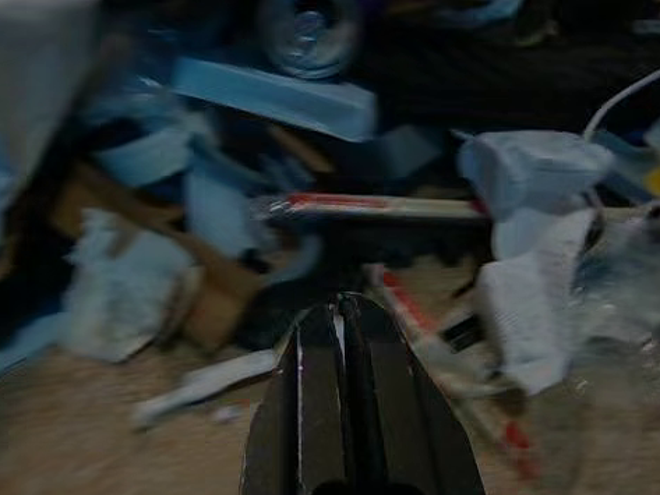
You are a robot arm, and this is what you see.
The image puts the spot at [519, 190] at a depth of twenty-five centimetres.
The image puts the crumpled tissue seen at [129, 292] at a depth of twenty-five centimetres.
The image puts the aluminium can seen at [307, 25] at a depth of twenty-eight centimetres.
